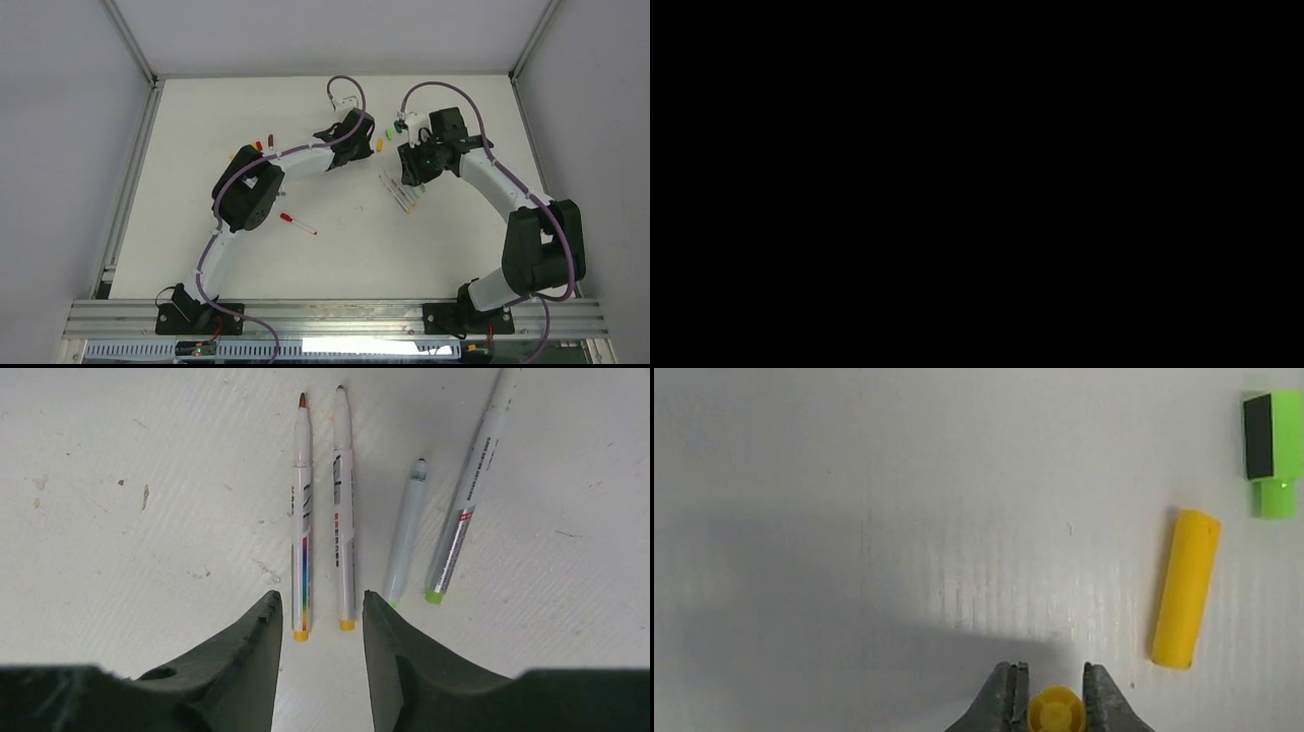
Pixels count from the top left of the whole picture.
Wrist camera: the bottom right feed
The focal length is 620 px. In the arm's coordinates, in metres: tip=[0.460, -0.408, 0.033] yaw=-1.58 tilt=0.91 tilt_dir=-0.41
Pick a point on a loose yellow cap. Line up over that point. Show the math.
Loose yellow cap: at (1187, 588)
Where the gripper would land: (1046, 672)
Error right in the image: about 0.034 m
Error up in the image: about 0.021 m
Image right, in the arm's axes = (cos(yaw), sin(yaw)) = (cos(-1.58), sin(-1.58)) = (-0.009, -1.000)
Image up, in the arm's axes = (-sin(yaw), cos(yaw)) = (1.000, -0.009)
Move = error right * image right + error up * image up = 0.034 * (-0.009, -1.000) + 0.021 * (1.000, -0.009) = (0.021, -0.034) m
Target = tip + move = (0.460, -0.408) + (0.021, -0.034) = (0.481, -0.442) m
Distance to move = sqrt(0.021^2 + (-0.034)^2) = 0.040 m
Lined up before moving (within 0.02 m)? 0.040 >= 0.02, so no
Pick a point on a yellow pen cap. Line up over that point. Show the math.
Yellow pen cap: at (1056, 727)
Where the gripper would land: (1046, 672)
Error right in the image: about -0.017 m
Error up in the image: about -0.003 m
Image right, in the arm's axes = (cos(yaw), sin(yaw)) = (cos(-1.58), sin(-1.58)) = (-0.009, -1.000)
Image up, in the arm's axes = (-sin(yaw), cos(yaw)) = (1.000, -0.009)
Move = error right * image right + error up * image up = -0.017 * (-0.009, -1.000) + (-0.003) * (1.000, -0.009) = (-0.003, 0.017) m
Target = tip + move = (0.460, -0.408) + (-0.003, 0.017) = (0.457, -0.391) m
Distance to move = sqrt((-0.003)^2 + 0.017^2) = 0.017 m
Lined up before moving (within 0.02 m)? 0.017 < 0.02, so yes
